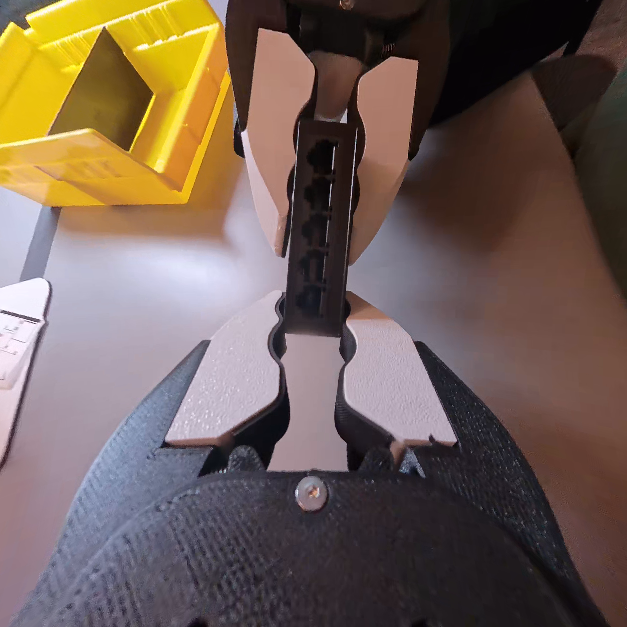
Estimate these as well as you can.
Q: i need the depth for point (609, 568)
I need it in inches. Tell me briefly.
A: The camera is 5.1 inches from point (609, 568).
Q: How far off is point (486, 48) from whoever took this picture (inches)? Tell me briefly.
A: 8.5 inches, roughly.
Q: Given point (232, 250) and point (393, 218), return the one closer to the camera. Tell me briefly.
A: Point (393, 218) is nearer.
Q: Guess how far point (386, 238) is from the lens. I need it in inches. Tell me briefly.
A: Close to 8.6 inches.
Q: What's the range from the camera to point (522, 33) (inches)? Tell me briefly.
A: I'd say 8.4 inches.
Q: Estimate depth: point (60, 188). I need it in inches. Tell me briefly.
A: The depth is 12.4 inches.
